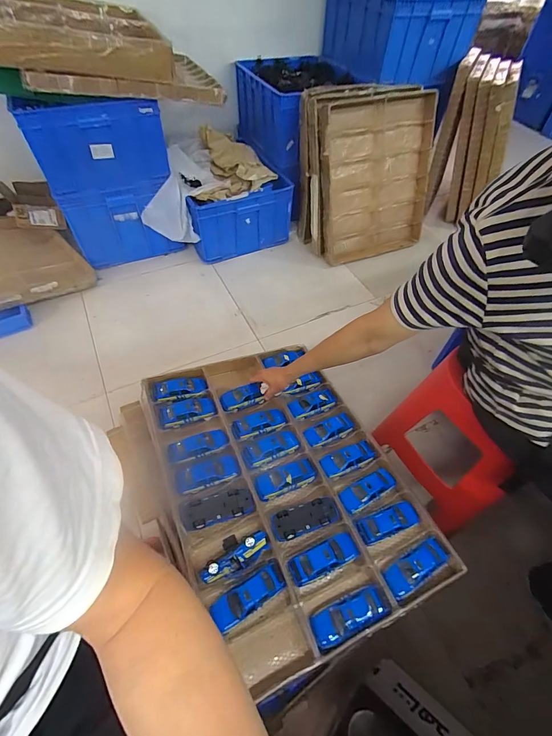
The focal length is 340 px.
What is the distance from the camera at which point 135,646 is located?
0.252 metres

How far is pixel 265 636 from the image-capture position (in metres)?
0.569

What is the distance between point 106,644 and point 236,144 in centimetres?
198.4

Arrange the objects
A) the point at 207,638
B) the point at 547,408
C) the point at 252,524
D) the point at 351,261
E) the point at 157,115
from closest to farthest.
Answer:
the point at 207,638 → the point at 547,408 → the point at 252,524 → the point at 157,115 → the point at 351,261

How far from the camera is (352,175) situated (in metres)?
1.525

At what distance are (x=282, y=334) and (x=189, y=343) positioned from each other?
1.313ft

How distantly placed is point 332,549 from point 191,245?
1477 millimetres

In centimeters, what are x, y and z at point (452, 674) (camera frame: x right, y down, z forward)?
(42.8, 74.3, 82.3)

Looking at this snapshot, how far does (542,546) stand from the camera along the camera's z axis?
0.929 m

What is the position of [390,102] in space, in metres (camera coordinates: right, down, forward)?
(0.469, -1.089, 1.394)

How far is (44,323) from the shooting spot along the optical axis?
5.103 feet

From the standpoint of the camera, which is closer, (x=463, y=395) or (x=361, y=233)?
(x=463, y=395)

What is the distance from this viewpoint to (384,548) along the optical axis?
2.198 feet

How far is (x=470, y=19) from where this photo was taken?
1.400 m

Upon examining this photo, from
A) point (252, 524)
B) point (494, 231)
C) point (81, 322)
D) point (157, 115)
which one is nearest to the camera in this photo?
point (494, 231)

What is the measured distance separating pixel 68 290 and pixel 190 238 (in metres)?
0.579

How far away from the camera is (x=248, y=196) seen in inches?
58.89

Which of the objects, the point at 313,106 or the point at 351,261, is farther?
the point at 351,261

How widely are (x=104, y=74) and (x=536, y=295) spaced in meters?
1.414

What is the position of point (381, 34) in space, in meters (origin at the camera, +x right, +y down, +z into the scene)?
(0.458, -1.442, 1.469)

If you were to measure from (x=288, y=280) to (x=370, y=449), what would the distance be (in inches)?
40.27

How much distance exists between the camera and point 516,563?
93.8 cm

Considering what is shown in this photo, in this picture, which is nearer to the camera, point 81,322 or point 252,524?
point 252,524
